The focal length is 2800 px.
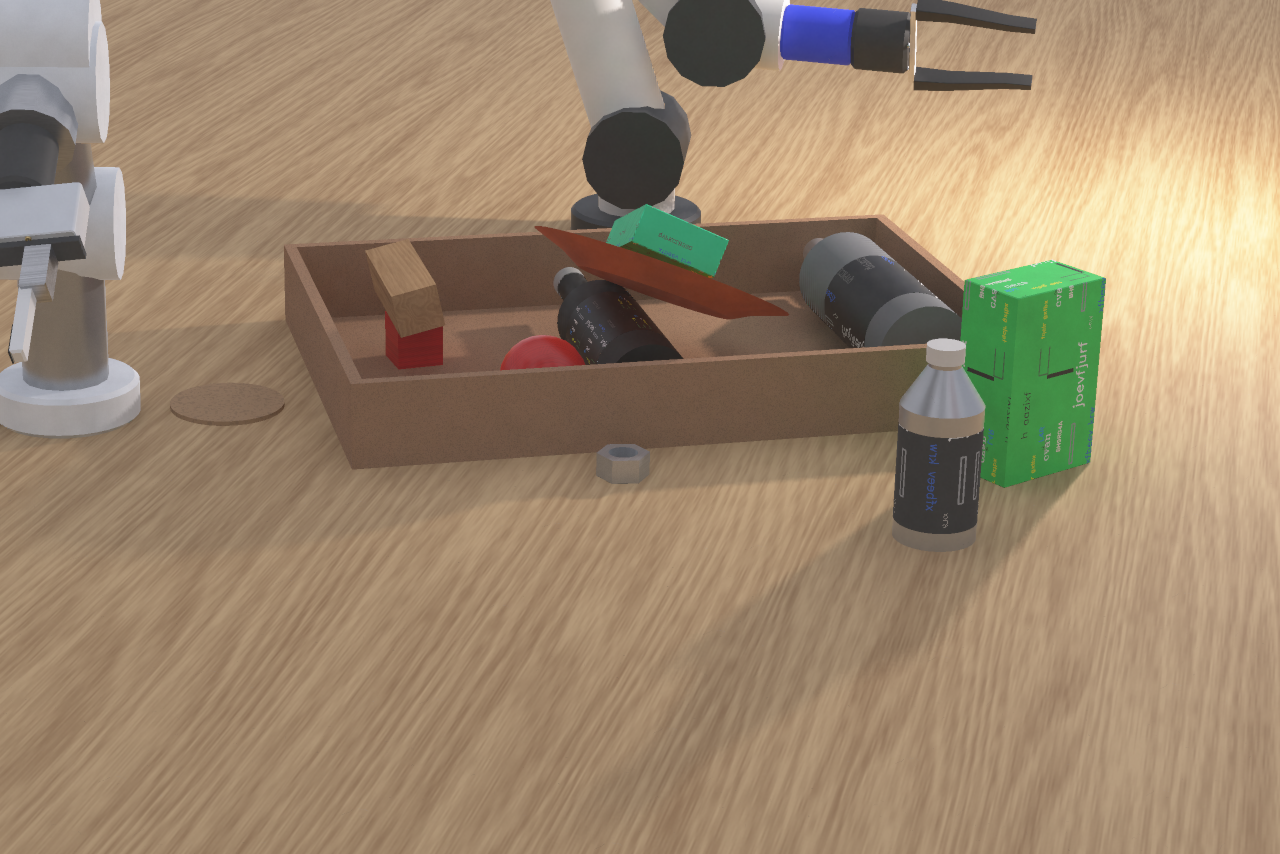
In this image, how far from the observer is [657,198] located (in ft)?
9.436

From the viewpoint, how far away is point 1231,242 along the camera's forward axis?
2.995 metres

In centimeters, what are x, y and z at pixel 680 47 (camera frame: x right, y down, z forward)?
(4.1, -38.8, 285.5)

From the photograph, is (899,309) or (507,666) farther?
(899,309)

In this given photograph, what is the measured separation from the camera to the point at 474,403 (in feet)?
7.604

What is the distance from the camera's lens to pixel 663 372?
2351mm

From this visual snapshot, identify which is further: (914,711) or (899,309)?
(899,309)

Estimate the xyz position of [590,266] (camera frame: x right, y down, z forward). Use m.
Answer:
(-0.043, -0.141, 2.450)

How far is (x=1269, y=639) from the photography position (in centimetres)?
203.8

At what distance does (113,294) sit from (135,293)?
21 mm

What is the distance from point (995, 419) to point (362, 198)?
1.008 m

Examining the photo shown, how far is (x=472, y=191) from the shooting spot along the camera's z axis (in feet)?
10.203

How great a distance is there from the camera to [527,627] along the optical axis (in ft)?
6.648

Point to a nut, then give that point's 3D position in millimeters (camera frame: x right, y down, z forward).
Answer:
(622, 463), at (-14, 30, 2288)

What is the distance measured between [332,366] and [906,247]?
2.043ft

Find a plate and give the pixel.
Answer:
(659, 278)

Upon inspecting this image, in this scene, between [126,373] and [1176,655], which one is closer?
[1176,655]

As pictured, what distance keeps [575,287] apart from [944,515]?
1.866ft

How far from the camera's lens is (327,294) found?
2.663m
